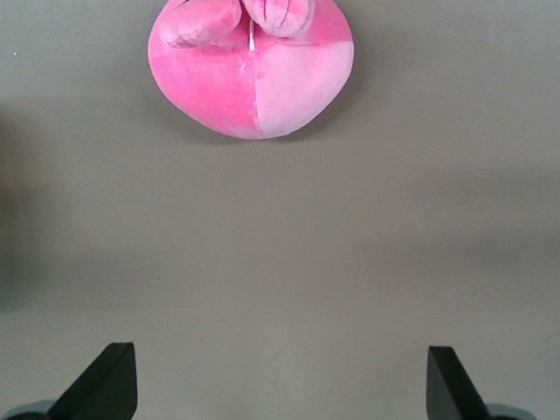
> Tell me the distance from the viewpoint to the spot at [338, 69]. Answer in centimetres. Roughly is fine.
44
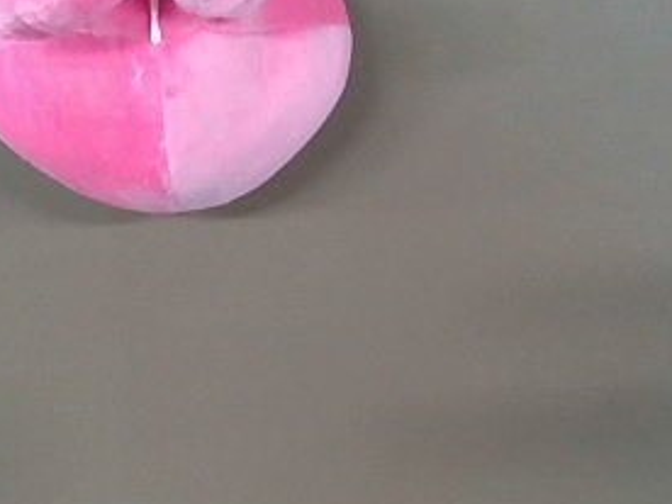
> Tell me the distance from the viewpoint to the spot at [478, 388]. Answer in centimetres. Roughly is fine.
58
